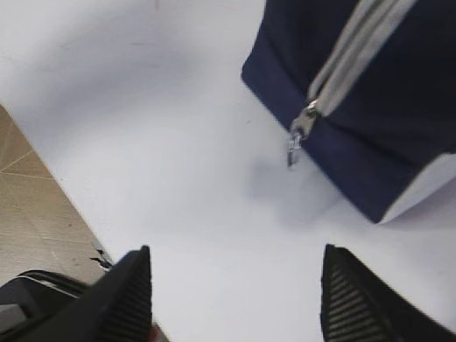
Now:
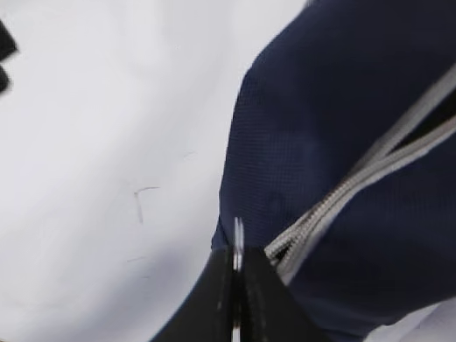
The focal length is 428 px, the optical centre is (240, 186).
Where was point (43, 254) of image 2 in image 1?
[41, 13]
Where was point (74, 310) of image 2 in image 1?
[70, 78]
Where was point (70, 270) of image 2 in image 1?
[70, 37]
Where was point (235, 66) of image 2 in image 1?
out of view
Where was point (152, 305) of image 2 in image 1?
[157, 92]
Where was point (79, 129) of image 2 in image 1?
out of view
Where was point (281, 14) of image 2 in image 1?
out of view
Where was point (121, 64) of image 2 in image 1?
out of view
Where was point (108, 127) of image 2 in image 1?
out of view
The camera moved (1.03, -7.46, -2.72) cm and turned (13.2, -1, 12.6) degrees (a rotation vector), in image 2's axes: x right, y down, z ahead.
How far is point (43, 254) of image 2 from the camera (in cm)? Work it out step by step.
Match in image 1: (41, 13)
Lens distortion: small
Corrected for the turn = (41, 13) rotated by (-13.2, 1, -12.6) degrees = (39, 163)
Disparity in y = 163 - 254 = -91 px
Pixels from centre = 163 - 186 = -23 px
Depth = (focal length · move down - pixels from centre · move ahead) / disparity = (428 · (-7.46) - (-23) · (-2.72)) / (-91) = (-3192.88 - 62.56) / (-91) = -3255.44 / (-91) = 35.8 cm
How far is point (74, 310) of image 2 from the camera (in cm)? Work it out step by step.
Match in image 1: (70, 78)
Lens distortion: small
Corrected for the turn = (70, 78) rotated by (-13.2, 1, -12.6) degrees = (74, 216)
Disparity in y = 216 - 310 = -94 px
Pixels from centre = 216 - 186 = 30 px
Depth = (focal length · move down - pixels from centre · move ahead) / disparity = (428 · (-7.46) - 30 · (-2.72)) / (-94) = (-3192.88 - (-81.6)) / (-94) = -3111.28 / (-94) = 33.1 cm
